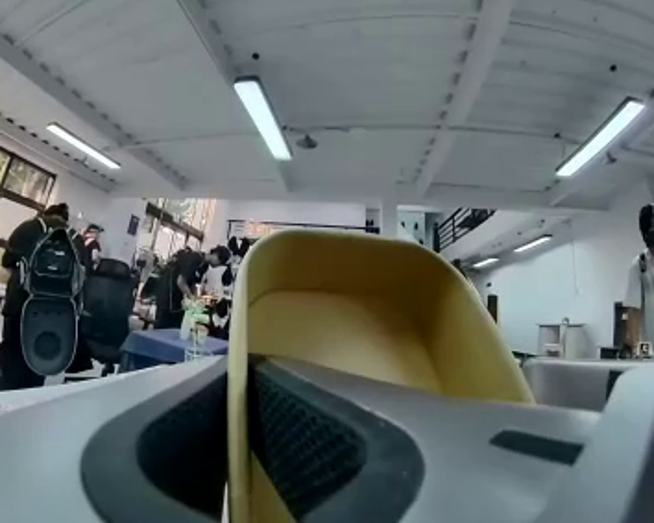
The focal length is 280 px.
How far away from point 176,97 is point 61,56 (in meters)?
1.25

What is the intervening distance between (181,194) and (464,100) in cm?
414.5

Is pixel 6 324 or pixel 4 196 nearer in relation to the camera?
pixel 6 324

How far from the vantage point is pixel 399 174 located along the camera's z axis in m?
3.82

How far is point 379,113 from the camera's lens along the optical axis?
101.51 inches

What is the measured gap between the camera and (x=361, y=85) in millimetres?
2199

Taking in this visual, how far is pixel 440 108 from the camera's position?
244.4 cm

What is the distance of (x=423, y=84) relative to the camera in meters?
2.15

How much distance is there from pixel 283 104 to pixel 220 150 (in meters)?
1.33

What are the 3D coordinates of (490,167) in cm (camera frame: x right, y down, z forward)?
(217.5, -113.6, 347.2)

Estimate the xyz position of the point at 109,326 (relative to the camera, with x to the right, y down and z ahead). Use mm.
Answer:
(-1785, 624, 1892)

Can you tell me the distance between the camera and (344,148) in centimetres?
323.8

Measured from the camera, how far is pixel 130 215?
4316 millimetres

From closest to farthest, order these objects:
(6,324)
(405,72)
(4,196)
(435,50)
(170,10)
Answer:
(6,324)
(170,10)
(435,50)
(405,72)
(4,196)

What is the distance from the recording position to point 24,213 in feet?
9.26

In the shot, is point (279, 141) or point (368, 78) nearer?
point (368, 78)

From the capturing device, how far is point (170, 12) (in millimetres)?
1283

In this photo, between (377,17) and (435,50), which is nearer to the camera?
(377,17)

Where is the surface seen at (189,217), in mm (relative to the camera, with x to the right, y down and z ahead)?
(-2559, -809, 4737)

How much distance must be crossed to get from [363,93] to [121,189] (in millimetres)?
4318

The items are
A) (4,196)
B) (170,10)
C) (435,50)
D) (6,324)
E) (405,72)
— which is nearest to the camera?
(6,324)

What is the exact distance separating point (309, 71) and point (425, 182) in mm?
2209

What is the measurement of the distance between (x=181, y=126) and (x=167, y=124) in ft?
0.63
